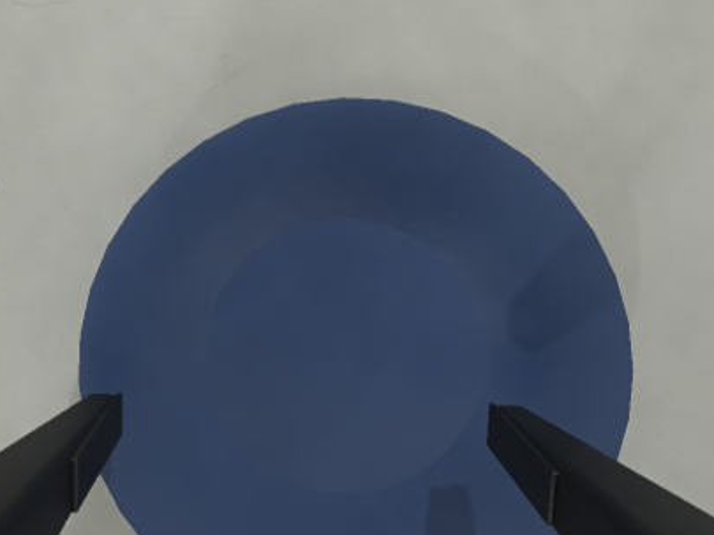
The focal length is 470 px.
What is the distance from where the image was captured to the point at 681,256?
0.17 m

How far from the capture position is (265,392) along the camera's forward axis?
155mm

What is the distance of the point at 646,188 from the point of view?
0.17m

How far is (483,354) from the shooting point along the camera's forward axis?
163 millimetres

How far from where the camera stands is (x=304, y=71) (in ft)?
0.47

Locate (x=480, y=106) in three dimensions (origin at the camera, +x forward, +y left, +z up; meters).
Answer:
(0.152, -0.038, 0.052)

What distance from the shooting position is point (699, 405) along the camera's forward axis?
0.18 meters

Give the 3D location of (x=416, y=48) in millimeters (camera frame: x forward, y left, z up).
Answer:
(146, -18, 70)

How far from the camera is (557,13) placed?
150 millimetres

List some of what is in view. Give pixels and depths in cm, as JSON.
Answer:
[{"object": "plate", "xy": [349, 364], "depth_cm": 15.7}]

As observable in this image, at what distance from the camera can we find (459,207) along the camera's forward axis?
0.15m
